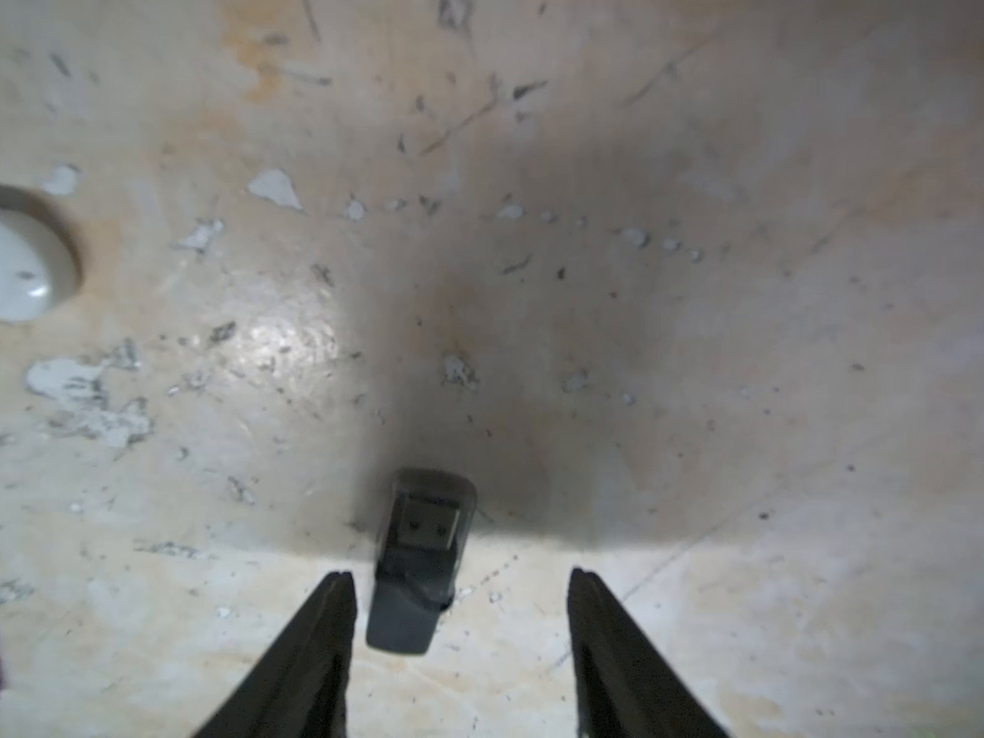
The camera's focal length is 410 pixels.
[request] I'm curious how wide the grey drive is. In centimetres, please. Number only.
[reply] 1.9
